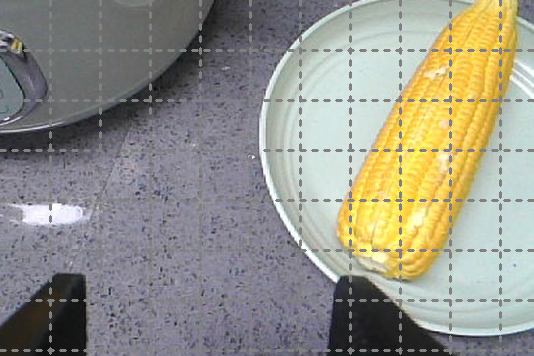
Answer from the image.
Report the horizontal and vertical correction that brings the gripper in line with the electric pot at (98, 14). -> 4.9 cm left / 2.9 cm up
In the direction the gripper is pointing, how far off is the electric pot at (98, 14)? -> 18.7 cm
